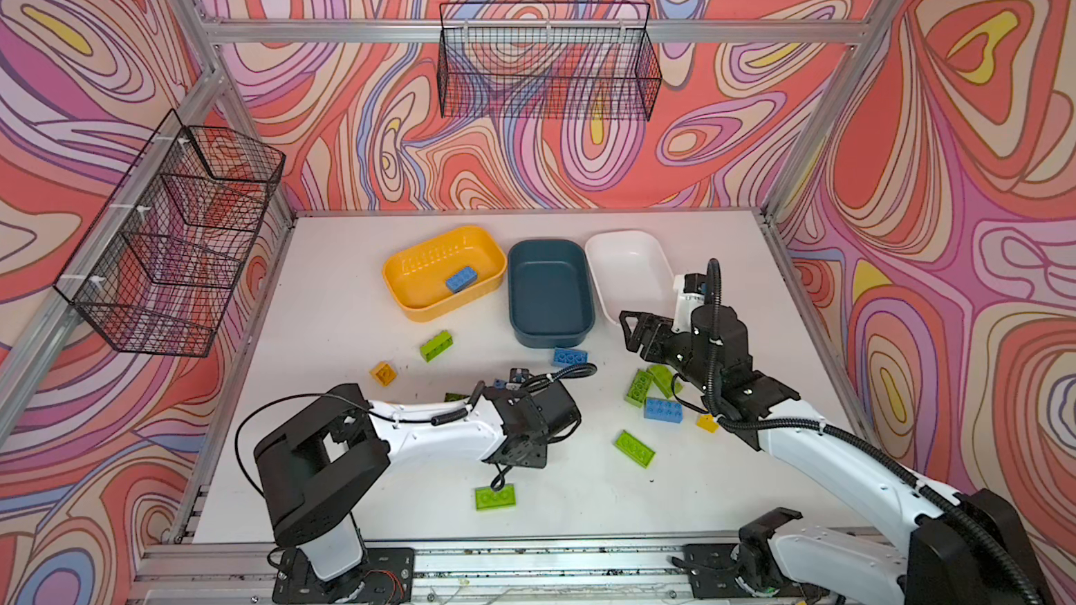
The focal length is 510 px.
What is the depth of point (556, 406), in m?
0.681
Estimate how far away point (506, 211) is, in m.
1.279
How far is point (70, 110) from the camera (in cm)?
65.5
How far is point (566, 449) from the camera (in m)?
0.867
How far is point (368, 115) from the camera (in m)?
1.092
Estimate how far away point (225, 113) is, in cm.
102.7
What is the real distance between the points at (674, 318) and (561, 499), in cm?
34.5
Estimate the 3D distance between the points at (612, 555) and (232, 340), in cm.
82.2
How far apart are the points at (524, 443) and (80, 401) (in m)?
0.586
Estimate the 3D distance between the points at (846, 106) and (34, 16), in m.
1.322
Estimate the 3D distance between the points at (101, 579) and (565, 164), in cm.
108.0
